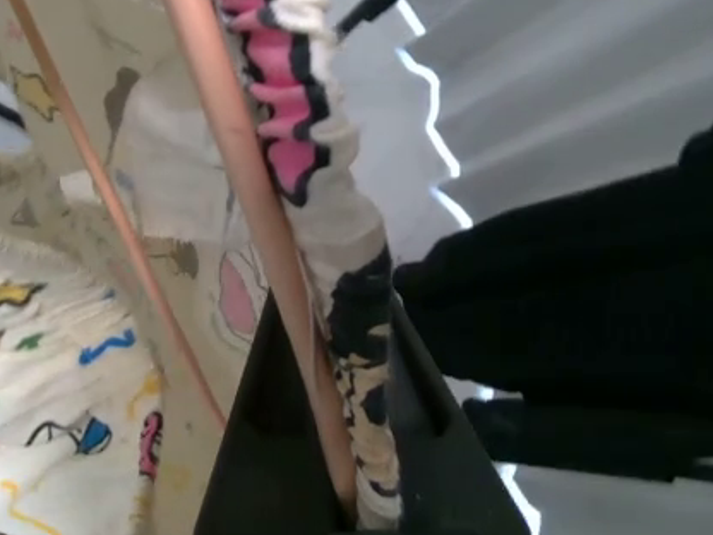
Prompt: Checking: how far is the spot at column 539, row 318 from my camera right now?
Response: Its depth is about 67.2 cm.

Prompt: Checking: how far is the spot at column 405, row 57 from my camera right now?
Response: Its depth is about 158.8 cm.

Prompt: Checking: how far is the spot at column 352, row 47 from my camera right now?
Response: Its depth is about 150.4 cm.

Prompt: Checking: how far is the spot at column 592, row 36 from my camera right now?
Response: Its depth is about 122.9 cm.

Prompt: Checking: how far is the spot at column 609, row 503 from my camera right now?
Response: Its depth is about 136.3 cm.

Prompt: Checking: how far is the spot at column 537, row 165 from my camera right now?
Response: Its depth is about 137.4 cm.

